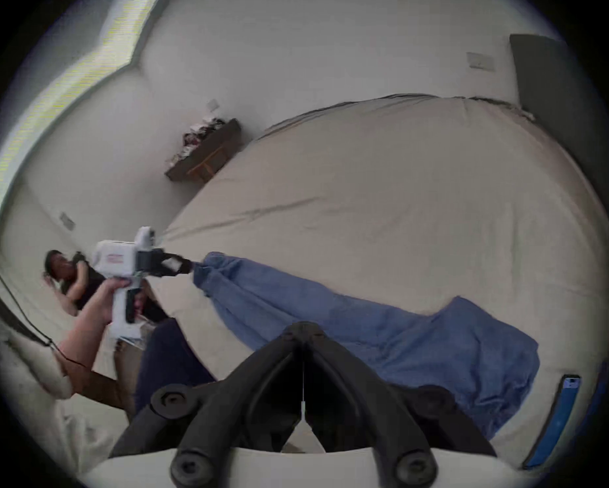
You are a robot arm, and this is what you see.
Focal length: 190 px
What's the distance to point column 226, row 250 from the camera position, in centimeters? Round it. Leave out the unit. 49
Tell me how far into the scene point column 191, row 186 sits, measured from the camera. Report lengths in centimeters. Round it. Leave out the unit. 202
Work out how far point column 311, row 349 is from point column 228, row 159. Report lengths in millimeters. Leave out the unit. 1985
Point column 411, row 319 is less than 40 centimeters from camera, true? yes
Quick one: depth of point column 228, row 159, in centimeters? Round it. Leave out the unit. 167
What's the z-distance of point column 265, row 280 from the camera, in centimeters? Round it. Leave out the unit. 35
